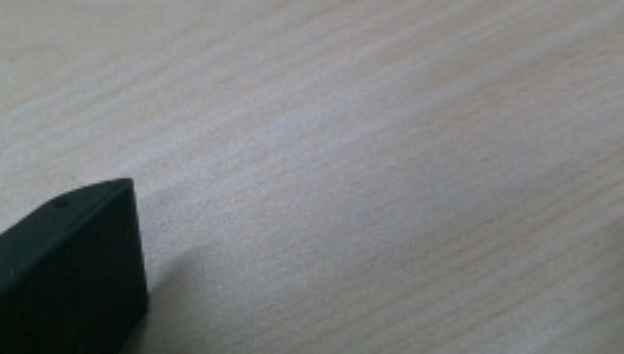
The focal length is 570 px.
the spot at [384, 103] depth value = 14 cm
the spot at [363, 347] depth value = 11 cm
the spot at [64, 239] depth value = 7 cm
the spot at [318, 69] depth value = 14 cm
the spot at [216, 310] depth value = 12 cm
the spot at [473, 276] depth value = 12 cm
